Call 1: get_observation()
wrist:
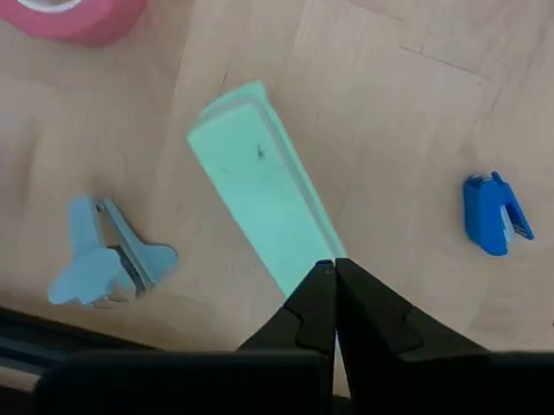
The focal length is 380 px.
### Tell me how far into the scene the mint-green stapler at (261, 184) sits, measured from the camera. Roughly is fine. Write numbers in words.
Fourteen centimetres

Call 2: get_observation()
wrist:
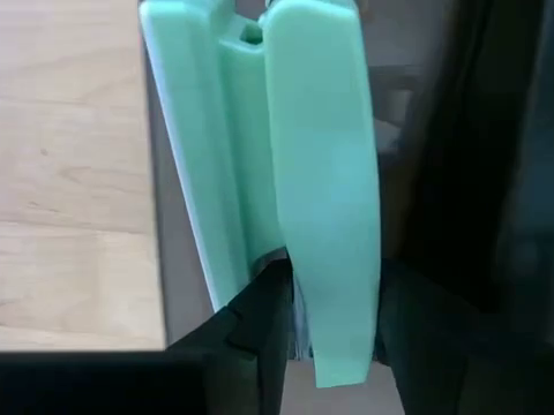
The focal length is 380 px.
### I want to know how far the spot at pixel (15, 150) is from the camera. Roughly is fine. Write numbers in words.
Fifteen centimetres

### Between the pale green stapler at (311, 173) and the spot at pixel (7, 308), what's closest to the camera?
The pale green stapler at (311, 173)

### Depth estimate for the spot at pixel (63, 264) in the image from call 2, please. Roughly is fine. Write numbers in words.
Sixteen centimetres

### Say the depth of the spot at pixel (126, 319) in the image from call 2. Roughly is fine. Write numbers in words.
Sixteen centimetres

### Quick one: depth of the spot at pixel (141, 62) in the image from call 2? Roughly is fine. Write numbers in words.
Fourteen centimetres

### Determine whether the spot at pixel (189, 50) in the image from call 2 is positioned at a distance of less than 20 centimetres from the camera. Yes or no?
Yes

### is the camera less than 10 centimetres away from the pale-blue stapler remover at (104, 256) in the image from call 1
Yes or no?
No

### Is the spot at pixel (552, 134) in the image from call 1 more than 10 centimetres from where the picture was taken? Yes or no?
Yes

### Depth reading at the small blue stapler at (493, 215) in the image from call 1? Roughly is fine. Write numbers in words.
Seventeen centimetres

